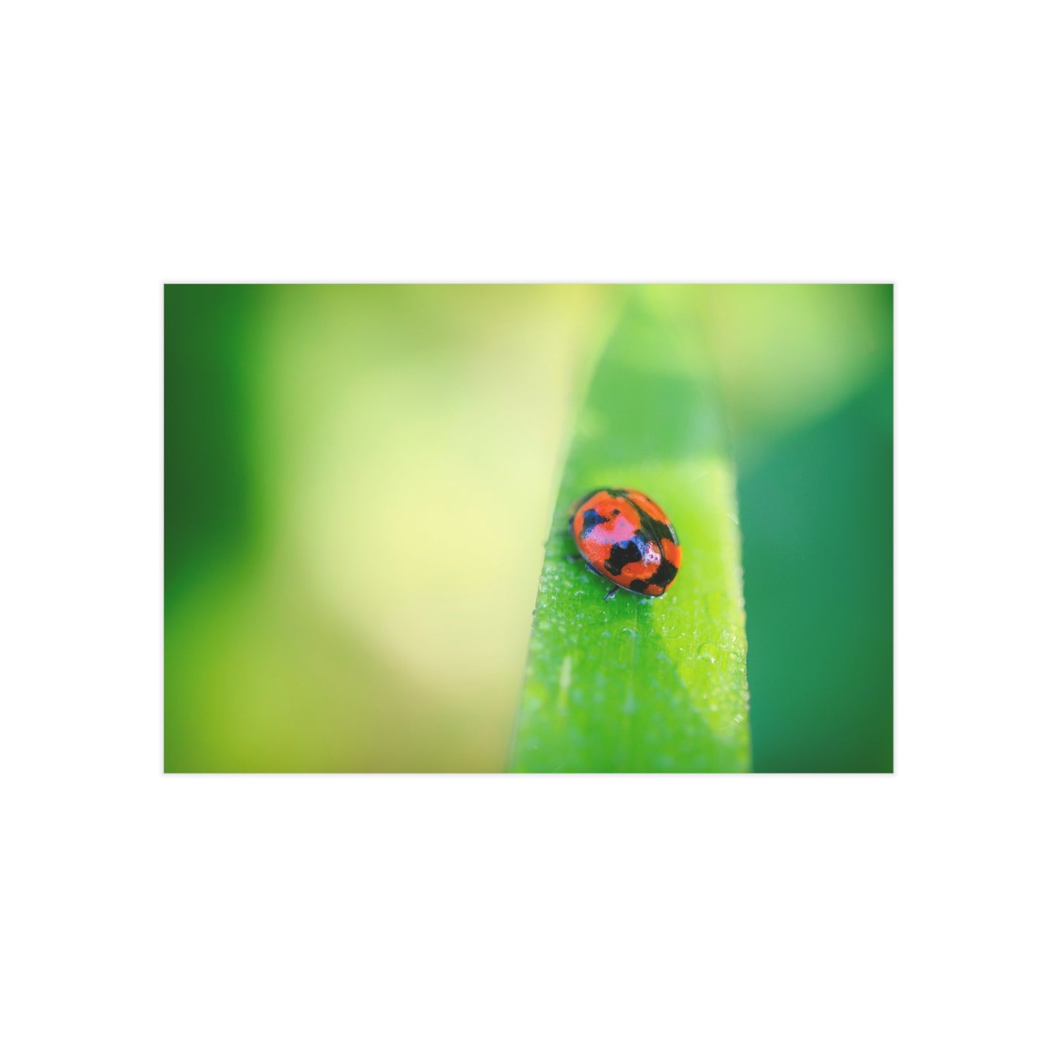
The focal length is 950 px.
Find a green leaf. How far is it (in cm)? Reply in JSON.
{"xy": [634, 639], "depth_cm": 4.5}
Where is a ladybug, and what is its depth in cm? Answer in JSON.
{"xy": [627, 541], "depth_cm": 4.5}
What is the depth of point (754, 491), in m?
0.05
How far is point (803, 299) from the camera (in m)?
0.05
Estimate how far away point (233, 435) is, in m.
0.05
